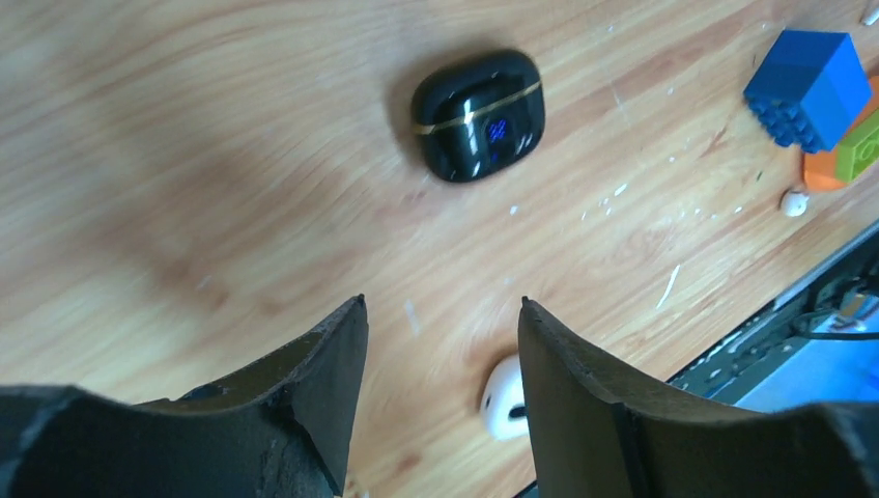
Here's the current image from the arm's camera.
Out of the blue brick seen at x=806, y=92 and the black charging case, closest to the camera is the black charging case.
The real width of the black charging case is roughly 50 mm.
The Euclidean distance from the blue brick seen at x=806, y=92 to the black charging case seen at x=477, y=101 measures 194 mm.
